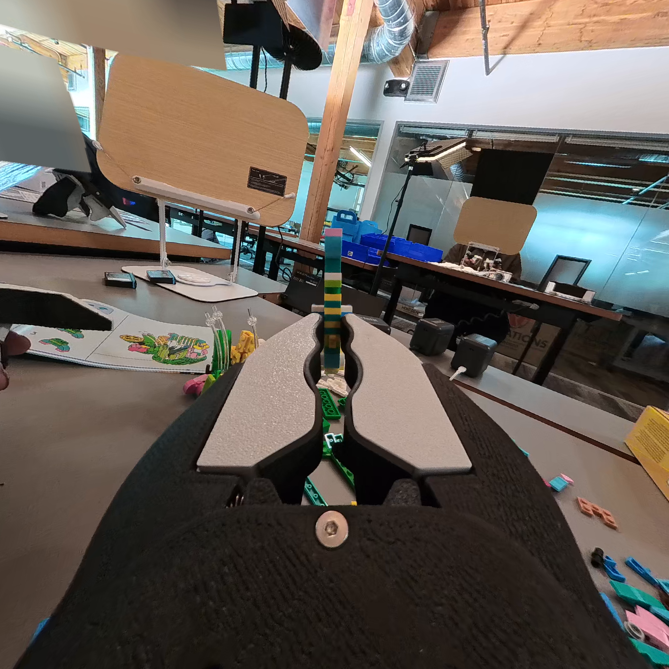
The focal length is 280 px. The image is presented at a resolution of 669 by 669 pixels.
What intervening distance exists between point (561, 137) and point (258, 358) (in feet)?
13.914

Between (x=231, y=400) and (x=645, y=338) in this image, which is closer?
(x=231, y=400)

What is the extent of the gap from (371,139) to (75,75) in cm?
507.2

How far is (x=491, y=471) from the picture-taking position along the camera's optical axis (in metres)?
0.063

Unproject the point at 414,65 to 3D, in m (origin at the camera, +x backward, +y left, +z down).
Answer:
(-3.374, -0.961, -3.232)

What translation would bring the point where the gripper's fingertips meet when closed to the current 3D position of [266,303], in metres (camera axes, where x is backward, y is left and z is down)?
(-0.430, 0.138, -0.055)

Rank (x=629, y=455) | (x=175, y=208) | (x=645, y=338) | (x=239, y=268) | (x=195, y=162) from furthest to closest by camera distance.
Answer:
(x=645, y=338) > (x=175, y=208) > (x=239, y=268) > (x=195, y=162) > (x=629, y=455)

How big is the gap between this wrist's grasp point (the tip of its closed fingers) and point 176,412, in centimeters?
16.9

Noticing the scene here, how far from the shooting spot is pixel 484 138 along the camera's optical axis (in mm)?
3297

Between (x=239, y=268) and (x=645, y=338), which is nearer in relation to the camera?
(x=239, y=268)

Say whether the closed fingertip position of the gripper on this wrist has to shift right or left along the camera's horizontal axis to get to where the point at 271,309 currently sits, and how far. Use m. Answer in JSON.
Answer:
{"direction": "left", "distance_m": 0.121}

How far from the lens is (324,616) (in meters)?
0.041

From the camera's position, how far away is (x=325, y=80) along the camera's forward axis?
3.837 m

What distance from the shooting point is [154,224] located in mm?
977

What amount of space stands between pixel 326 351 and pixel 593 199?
159.17 inches

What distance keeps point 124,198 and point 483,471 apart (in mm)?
2530

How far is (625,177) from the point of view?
2.755 metres

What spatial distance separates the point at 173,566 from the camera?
0.045m

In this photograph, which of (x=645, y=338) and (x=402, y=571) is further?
(x=645, y=338)

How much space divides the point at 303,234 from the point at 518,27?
296.4 centimetres

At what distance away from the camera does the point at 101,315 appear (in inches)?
5.31

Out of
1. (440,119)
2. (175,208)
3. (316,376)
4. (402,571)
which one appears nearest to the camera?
(402,571)

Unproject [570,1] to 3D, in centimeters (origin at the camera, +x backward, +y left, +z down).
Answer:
(-259.5, -218.3, -307.8)

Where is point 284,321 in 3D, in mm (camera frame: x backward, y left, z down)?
(-500, 89, -23)

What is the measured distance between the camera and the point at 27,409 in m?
0.195

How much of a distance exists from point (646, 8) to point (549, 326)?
2806mm

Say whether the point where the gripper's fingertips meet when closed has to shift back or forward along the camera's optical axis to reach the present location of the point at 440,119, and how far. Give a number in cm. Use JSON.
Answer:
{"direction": "forward", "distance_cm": 321.8}
